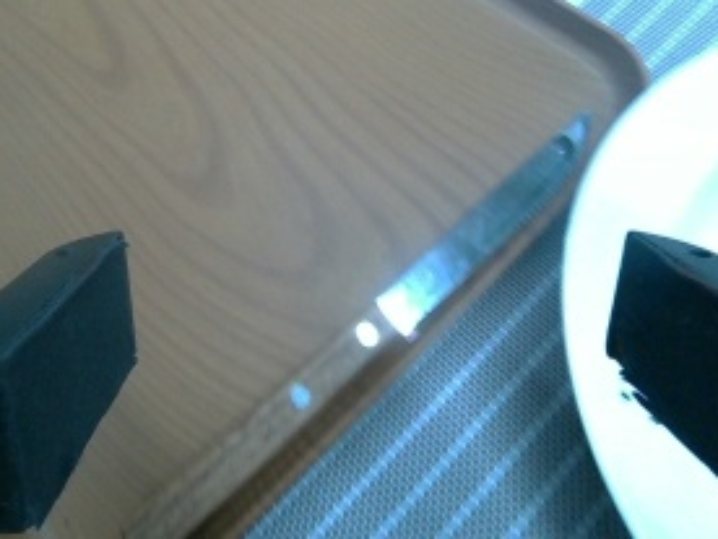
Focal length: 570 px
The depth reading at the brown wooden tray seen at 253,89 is 0.230 m.
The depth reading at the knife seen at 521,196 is 0.198 m.
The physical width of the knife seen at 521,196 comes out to 0.016 m.
